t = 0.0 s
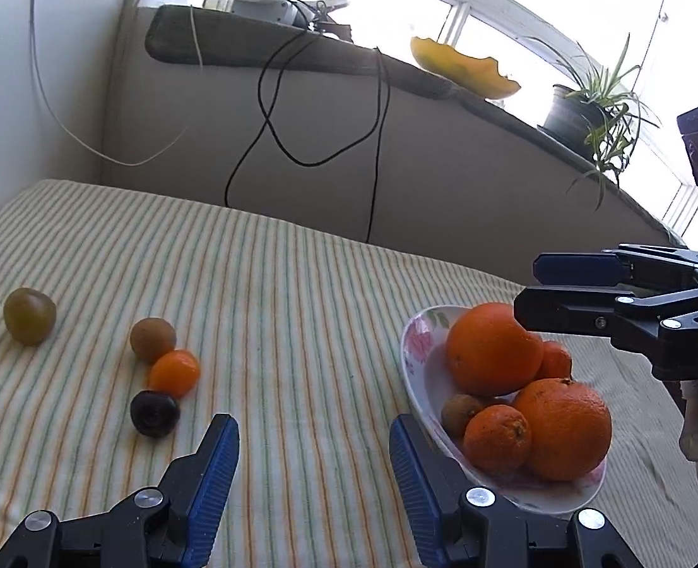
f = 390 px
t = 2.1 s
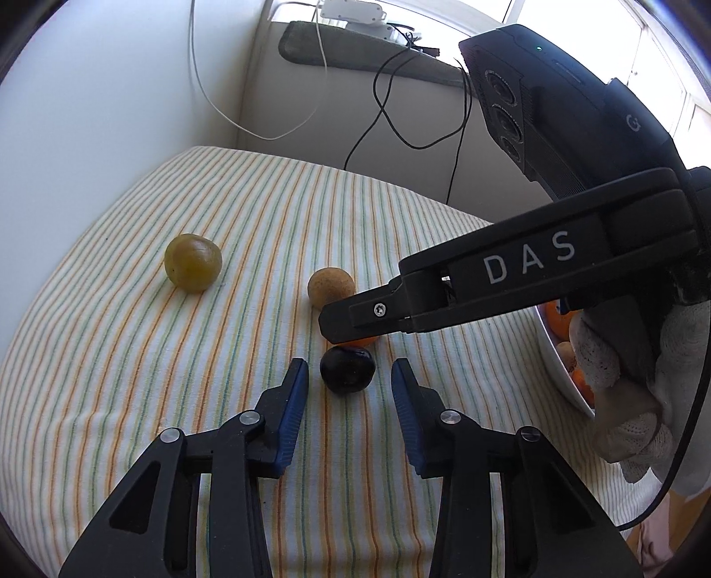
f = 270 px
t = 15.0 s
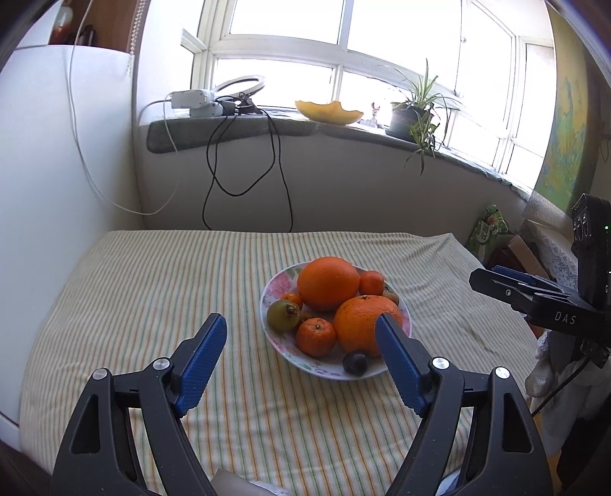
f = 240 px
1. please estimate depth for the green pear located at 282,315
about 218 millimeters
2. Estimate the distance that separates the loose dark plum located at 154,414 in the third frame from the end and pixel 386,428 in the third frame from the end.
about 131 millimeters
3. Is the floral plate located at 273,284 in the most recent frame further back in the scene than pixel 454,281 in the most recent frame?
no
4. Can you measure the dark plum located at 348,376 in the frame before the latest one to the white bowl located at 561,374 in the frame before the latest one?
about 138 millimeters
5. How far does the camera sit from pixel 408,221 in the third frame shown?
about 693 millimeters
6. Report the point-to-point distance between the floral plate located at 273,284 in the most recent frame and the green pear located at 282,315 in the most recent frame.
about 65 millimeters
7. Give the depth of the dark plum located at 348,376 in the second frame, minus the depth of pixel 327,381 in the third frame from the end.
-117 millimeters
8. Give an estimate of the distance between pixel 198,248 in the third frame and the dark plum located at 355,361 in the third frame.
about 296 millimeters
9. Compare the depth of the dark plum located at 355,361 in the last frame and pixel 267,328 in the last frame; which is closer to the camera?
the dark plum located at 355,361 in the last frame
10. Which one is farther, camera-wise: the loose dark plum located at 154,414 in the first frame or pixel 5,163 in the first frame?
pixel 5,163 in the first frame
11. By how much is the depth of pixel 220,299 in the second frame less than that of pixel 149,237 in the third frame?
228 millimeters
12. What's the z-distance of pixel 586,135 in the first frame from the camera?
about 539 millimeters
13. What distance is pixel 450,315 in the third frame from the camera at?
about 299 millimeters
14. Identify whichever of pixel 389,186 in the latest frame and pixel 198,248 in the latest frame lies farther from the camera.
pixel 389,186 in the latest frame
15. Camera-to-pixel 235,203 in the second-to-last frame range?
about 197 millimeters
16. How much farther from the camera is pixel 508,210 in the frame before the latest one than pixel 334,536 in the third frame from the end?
352 millimeters
